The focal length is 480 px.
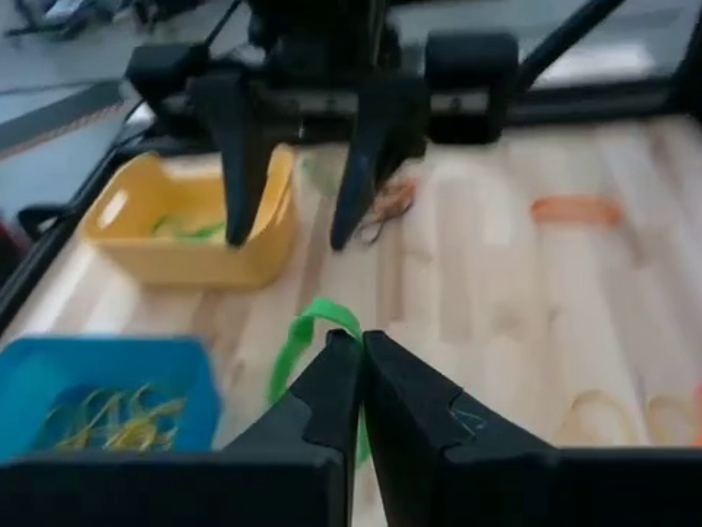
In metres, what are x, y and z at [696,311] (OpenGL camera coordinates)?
(0.270, -0.037, -0.388)

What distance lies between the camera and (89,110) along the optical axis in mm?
2789

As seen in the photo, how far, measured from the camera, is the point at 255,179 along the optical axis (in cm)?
23.1

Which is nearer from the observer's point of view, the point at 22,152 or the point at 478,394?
the point at 478,394

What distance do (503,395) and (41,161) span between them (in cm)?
283.2

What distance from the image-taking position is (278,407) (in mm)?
68

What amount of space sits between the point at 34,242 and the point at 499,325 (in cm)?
55.7

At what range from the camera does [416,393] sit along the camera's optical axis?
75 mm

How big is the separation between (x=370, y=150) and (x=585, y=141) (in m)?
0.433

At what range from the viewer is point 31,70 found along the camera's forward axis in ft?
11.093

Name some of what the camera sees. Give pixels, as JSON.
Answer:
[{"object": "green rubber band", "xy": [304, 335]}]

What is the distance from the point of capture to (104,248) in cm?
43.5

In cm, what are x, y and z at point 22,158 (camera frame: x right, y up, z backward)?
(-183.6, 58.5, -250.9)

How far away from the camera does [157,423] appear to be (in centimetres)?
37.7

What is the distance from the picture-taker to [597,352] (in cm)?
37.5

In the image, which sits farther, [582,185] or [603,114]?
[603,114]

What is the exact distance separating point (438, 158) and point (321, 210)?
0.503 feet

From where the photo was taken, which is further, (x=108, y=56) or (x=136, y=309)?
(x=108, y=56)
